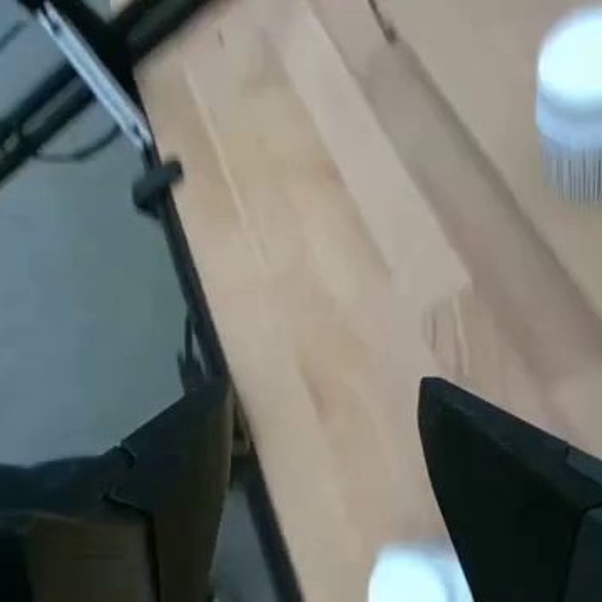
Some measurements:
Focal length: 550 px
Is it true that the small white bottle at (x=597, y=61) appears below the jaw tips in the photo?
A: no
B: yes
A: no

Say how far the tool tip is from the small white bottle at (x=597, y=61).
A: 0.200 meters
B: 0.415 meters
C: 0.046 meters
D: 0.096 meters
A: 0.200 meters

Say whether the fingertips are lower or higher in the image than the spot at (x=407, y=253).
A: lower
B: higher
A: lower

